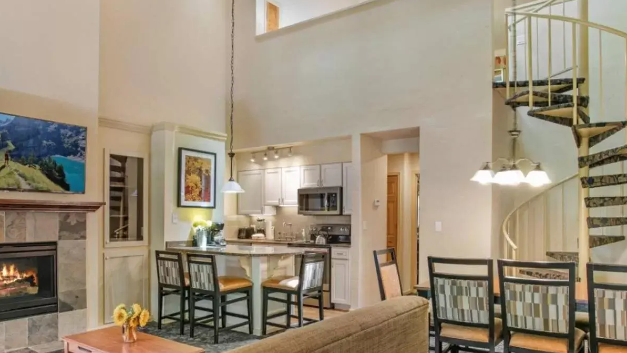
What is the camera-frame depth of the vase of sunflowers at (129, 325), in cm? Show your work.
Edges: (132, 304), (132, 342)
Real size across the view ≈ 25.1 cm
Size in the image = 342 - 304 = 38 px
Focal length ≈ 430 px
Distance = focal length * real size / size in the image = 430 * 25.1 / 38 = 284.0 cm
